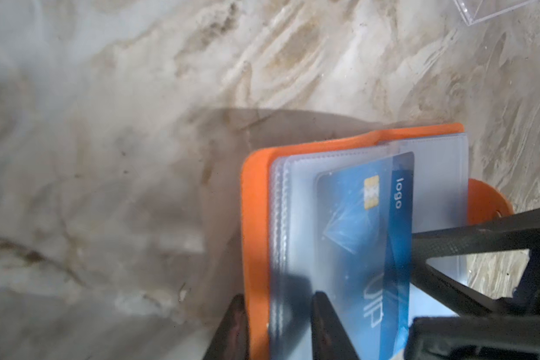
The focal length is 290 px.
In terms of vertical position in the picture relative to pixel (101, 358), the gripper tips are further up.
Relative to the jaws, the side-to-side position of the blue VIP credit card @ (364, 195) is 3.1 centimeters right.
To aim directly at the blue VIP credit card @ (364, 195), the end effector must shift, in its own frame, up.
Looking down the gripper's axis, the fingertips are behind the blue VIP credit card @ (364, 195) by 2.5 centimeters.
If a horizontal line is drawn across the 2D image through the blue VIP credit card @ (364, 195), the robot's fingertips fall below it.
